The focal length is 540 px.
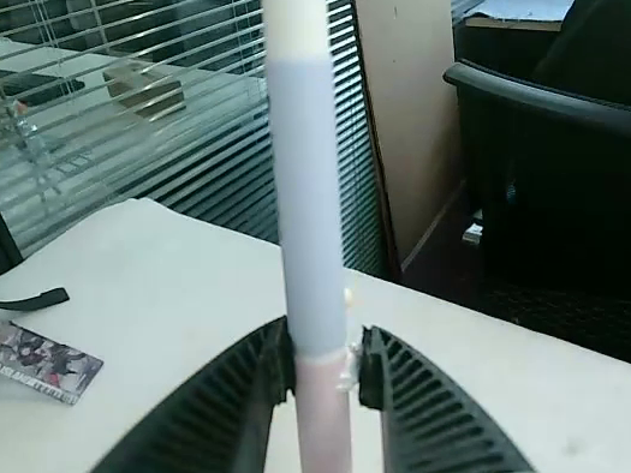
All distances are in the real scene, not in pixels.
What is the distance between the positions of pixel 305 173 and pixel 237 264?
520 millimetres

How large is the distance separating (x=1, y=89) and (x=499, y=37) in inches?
44.79

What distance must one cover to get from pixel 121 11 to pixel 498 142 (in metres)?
0.501

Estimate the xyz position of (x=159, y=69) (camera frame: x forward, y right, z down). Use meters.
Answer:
(0.782, -0.218, -0.235)

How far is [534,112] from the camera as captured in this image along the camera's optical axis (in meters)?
0.518

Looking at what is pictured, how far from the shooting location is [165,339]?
53.4cm

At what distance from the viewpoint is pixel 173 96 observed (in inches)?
31.99

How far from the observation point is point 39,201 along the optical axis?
69.8 cm

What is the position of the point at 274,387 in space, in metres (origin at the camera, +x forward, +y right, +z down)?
(0.112, -0.008, 0.031)

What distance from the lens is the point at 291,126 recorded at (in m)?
0.104

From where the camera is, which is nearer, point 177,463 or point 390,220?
point 177,463

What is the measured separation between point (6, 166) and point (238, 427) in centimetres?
67.6

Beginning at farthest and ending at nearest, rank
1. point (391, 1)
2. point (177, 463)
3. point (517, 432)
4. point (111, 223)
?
point (391, 1), point (111, 223), point (517, 432), point (177, 463)

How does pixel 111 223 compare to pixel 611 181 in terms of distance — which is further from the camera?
pixel 111 223

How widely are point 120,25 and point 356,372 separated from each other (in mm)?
718

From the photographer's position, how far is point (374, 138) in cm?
112.5

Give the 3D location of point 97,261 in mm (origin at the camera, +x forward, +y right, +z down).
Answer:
(651, -254, 29)

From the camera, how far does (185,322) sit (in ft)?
1.807

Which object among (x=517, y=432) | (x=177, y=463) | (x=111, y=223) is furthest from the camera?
(x=111, y=223)

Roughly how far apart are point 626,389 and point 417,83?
2.959 feet

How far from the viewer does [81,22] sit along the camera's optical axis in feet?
2.238

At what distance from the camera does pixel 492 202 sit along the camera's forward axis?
26.76 inches

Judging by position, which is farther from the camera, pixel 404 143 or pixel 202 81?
pixel 404 143
